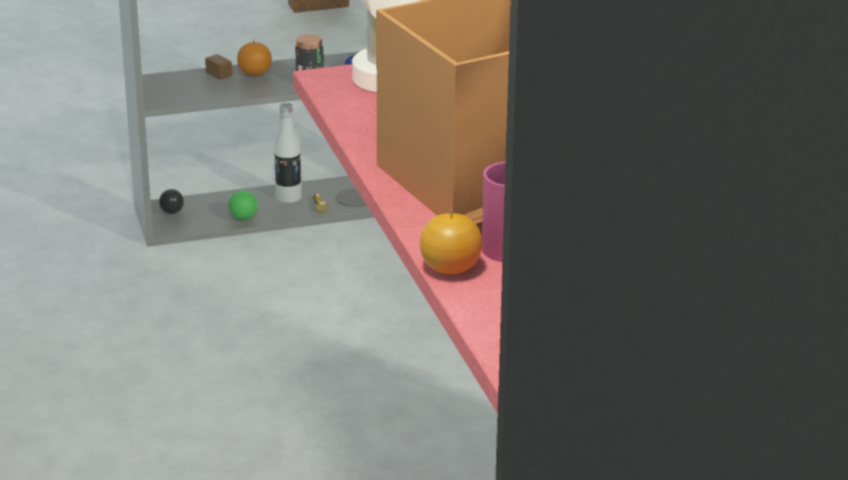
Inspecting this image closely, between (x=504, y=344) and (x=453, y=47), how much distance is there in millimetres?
636

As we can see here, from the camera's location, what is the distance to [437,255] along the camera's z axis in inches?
87.55

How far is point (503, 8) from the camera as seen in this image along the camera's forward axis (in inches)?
98.30

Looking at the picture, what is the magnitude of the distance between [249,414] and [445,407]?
376 millimetres

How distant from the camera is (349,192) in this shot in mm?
4408

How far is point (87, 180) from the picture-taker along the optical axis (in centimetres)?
449.3

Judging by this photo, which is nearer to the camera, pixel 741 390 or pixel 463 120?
pixel 741 390

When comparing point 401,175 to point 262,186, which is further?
point 262,186

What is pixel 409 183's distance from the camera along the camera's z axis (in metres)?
2.437

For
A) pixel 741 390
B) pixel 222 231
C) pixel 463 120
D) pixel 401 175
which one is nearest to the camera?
pixel 741 390

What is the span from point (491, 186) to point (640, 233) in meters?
0.342

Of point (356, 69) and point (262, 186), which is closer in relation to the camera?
point (356, 69)

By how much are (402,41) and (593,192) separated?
1.770ft

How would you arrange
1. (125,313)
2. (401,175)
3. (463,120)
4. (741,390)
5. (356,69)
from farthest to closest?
(125,313)
(356,69)
(401,175)
(463,120)
(741,390)

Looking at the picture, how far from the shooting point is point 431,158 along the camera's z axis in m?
2.365

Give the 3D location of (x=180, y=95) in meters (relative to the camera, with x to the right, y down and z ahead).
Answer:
(-0.529, -0.314, 4.129)

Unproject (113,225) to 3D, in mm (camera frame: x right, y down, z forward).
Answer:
(-702, -33, 4298)

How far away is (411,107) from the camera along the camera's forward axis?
7.813ft

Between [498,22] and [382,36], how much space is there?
18.1 centimetres

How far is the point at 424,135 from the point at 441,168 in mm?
51

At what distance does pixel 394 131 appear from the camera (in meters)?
2.440

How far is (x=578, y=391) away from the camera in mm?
2012

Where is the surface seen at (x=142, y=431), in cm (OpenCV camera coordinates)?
(-53.0, 36.1, 358.4)
